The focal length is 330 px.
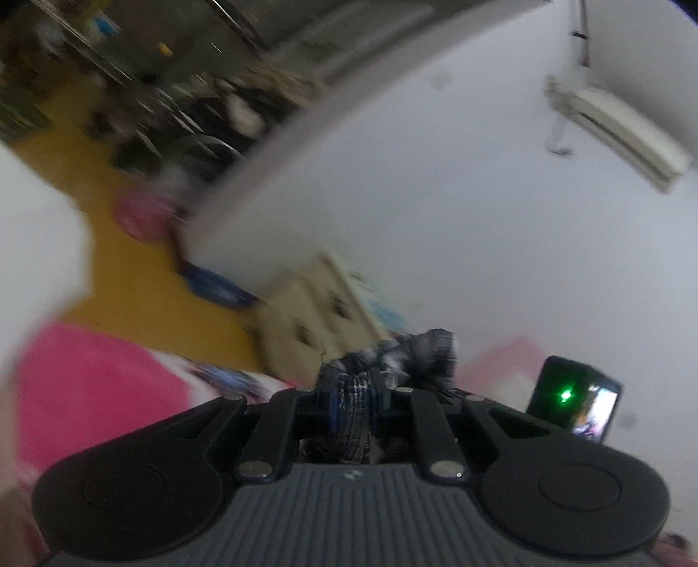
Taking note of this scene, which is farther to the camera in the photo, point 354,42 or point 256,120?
point 354,42

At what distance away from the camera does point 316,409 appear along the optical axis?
0.097 meters

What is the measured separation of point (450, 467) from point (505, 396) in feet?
4.506

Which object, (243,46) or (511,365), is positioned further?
(243,46)

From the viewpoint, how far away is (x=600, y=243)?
124.5 cm

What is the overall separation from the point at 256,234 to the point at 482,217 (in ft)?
3.604

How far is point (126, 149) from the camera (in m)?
1.330

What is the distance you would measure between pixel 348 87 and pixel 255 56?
153.2cm

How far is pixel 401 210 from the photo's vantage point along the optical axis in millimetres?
1645

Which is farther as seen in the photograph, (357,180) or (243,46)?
(243,46)

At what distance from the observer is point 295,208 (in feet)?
4.650

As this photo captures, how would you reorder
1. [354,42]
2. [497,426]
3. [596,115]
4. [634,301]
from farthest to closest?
[354,42]
[596,115]
[634,301]
[497,426]

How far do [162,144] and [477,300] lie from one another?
70.34 inches

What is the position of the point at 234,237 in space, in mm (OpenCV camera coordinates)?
(-527, -263, 1383)

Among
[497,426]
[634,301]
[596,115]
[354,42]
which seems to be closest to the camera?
[497,426]

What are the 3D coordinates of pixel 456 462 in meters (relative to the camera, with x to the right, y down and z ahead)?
(0.022, 0.035, 0.060)

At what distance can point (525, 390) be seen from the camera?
119.9 cm

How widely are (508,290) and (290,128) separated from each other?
126.3 centimetres

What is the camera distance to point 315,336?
4.175 ft

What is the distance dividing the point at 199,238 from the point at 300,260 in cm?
50.8

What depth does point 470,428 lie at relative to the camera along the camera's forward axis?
0.079m

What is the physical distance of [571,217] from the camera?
1345 millimetres

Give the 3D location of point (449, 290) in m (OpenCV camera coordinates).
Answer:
(0.451, -0.029, 1.487)
